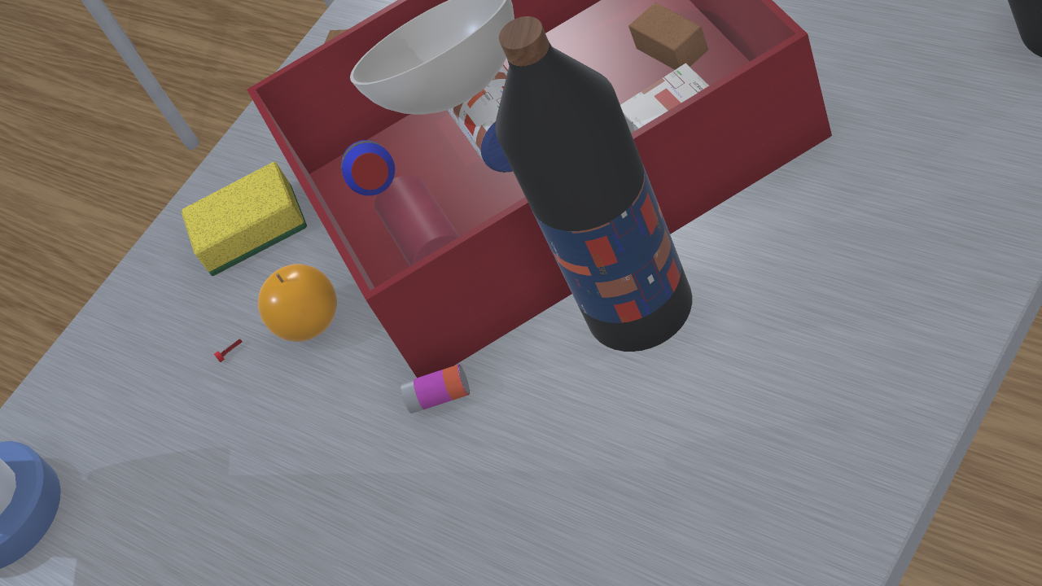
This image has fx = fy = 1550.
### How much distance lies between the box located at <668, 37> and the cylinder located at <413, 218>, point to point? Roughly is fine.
0.3 m

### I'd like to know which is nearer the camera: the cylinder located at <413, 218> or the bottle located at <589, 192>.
the bottle

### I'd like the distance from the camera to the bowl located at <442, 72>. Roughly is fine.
1.3 m

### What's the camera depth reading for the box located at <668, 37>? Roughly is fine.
1.4 m

